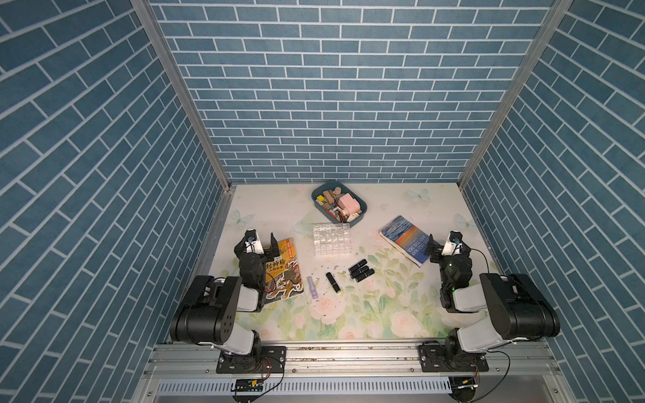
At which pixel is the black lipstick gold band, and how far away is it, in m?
(336, 287), 0.891 m
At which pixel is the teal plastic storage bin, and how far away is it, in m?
(336, 200), 1.119 m
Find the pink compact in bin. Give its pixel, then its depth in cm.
(346, 202), 106.8 cm
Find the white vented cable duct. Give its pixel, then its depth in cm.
(198, 387), 71.0 cm
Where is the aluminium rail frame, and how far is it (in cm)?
(296, 361), 76.3 cm
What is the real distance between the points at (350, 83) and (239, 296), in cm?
77.4
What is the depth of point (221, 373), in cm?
72.5
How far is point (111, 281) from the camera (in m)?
0.614
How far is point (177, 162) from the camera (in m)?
0.891
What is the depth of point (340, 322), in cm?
82.6
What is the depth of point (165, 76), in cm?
83.4
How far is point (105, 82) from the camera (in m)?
0.605
